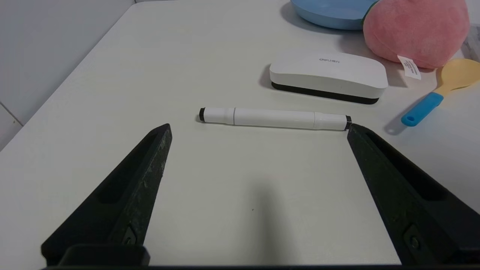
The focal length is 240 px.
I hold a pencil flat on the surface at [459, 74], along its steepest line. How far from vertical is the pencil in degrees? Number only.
75
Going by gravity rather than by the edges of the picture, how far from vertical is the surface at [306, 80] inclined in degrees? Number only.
4
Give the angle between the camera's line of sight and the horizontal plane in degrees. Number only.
46
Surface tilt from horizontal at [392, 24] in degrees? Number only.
58
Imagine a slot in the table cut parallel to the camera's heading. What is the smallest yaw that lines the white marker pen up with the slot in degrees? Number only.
81
